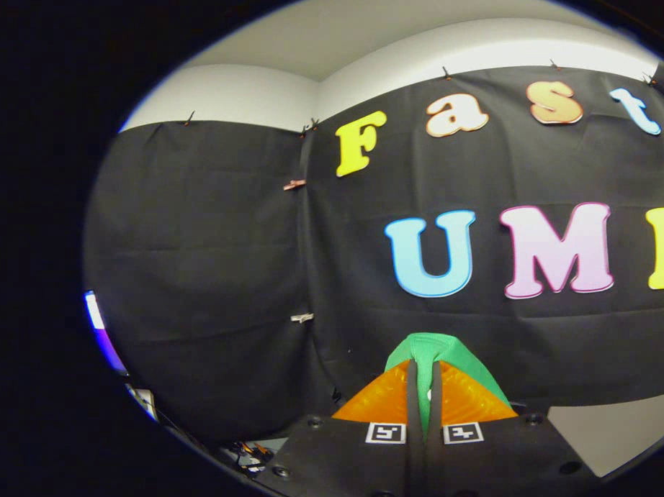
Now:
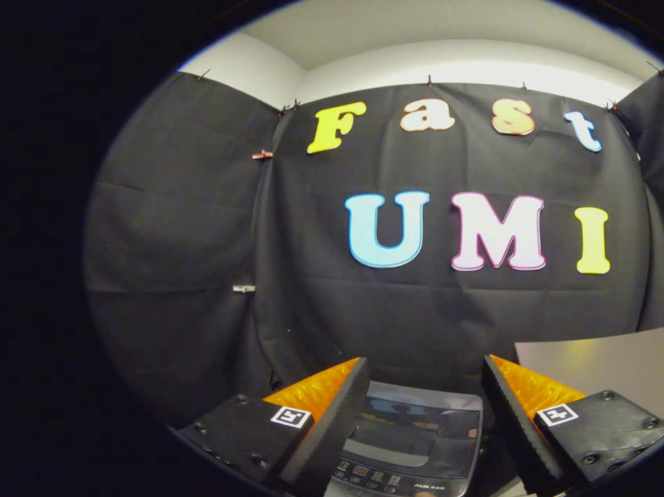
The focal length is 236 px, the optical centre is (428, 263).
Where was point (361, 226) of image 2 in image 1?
[405, 255]
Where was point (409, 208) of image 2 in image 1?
[453, 231]
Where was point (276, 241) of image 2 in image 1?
[325, 270]
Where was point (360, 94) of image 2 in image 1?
[376, 101]
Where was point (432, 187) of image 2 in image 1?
[476, 202]
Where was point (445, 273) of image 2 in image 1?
[499, 301]
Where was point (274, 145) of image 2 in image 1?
[303, 171]
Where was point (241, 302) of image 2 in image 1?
[300, 330]
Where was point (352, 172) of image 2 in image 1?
[387, 194]
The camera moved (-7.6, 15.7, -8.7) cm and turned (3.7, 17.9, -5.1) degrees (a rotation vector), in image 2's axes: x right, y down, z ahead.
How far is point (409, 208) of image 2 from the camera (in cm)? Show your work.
Match in image 1: (453, 231)
Lens distortion: too large to triangulate
Depth ≈ 84.8 cm
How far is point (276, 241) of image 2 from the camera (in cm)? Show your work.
Match in image 1: (325, 270)
Lens distortion: too large to triangulate
Depth ≈ 89.5 cm
